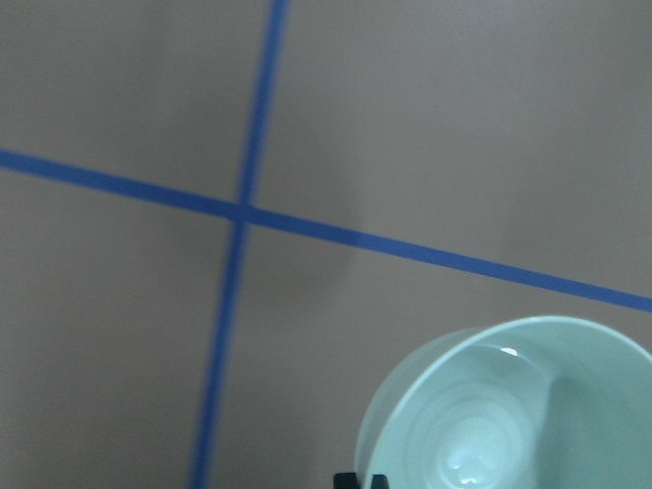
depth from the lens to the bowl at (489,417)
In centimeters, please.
The camera is 20.5 centimeters from the bowl at (489,417).
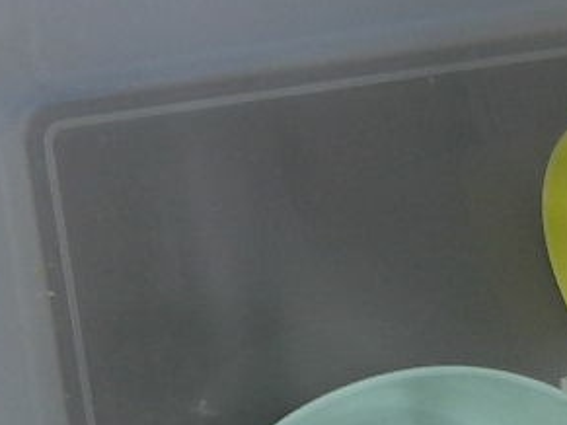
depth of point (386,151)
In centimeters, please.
The camera is 23.5 centimeters from point (386,151).
